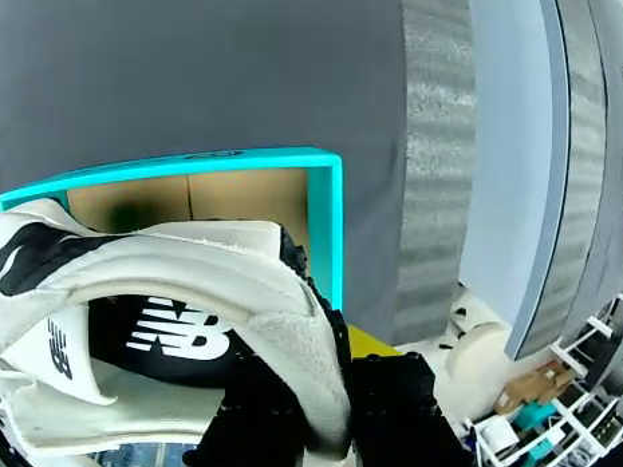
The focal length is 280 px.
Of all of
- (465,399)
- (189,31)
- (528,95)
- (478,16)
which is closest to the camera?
(189,31)

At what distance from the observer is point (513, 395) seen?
1.870 meters

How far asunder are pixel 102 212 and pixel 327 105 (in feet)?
1.085

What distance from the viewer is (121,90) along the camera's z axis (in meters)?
0.268

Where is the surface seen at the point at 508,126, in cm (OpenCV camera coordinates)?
(49.9, -26.9, 55.5)

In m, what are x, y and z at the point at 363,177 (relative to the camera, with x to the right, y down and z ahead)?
(0.066, -0.071, 0.351)

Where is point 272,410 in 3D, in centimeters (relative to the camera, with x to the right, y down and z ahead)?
(-1.2, 5.1, 7.0)

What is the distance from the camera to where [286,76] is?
297mm

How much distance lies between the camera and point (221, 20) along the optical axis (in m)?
0.261

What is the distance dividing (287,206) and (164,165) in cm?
18.0

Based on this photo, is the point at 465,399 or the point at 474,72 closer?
the point at 474,72

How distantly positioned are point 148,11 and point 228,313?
397 millimetres

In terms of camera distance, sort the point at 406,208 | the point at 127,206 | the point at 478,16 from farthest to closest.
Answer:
1. the point at 478,16
2. the point at 406,208
3. the point at 127,206

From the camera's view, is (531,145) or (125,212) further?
(531,145)

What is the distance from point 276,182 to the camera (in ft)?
1.090

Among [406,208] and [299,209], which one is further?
[406,208]

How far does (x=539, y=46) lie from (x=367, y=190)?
58.9 centimetres

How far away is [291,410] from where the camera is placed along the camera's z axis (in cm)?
7.0

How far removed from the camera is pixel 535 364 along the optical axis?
199.9 centimetres

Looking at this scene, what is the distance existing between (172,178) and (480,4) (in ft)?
2.986

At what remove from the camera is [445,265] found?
0.420 meters

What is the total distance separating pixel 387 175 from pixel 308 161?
18.8cm

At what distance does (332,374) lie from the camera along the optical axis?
72 millimetres
